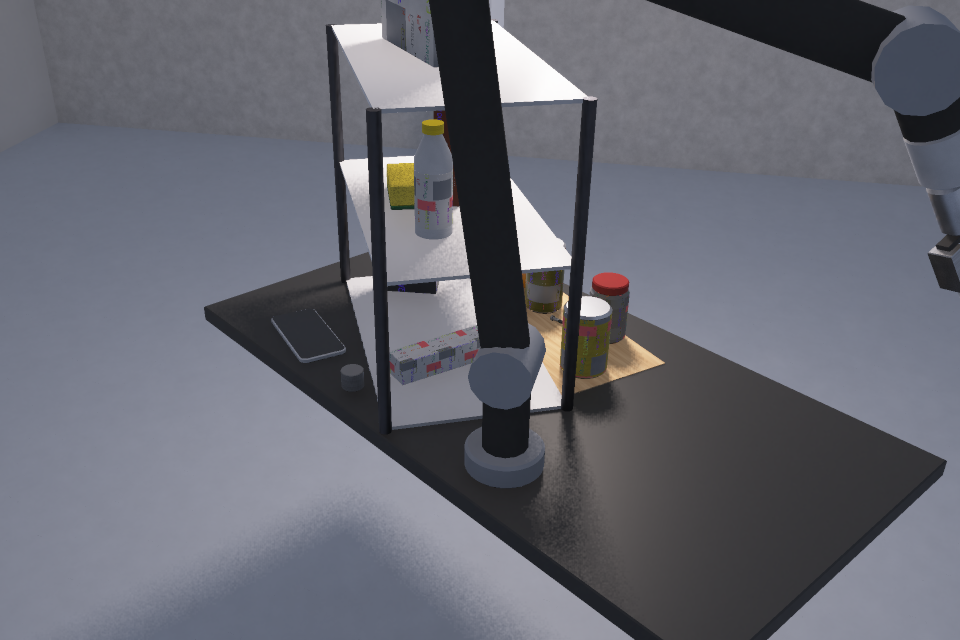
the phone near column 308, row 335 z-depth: 1.54m
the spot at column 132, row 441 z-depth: 2.55m
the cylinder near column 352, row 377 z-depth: 1.40m
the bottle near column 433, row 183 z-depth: 1.29m
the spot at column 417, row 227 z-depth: 1.34m
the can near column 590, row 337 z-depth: 1.41m
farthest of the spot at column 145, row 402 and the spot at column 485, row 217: the spot at column 145, row 402
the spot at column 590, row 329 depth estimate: 1.40m
